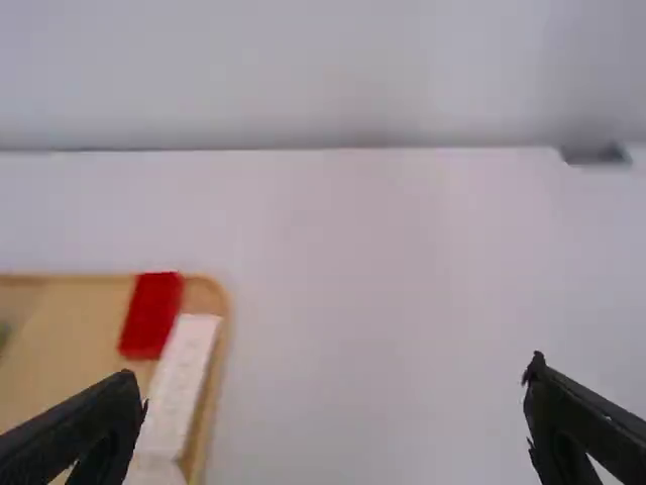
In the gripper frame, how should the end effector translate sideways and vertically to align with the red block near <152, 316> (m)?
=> Shift 0.133 m to the left and 0.102 m down.
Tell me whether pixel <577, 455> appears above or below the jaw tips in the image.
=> In the image, pixel <577, 455> is below the jaw tips.
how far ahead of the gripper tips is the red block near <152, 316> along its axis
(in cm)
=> Approx. 16.8 cm.
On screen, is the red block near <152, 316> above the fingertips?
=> Yes.
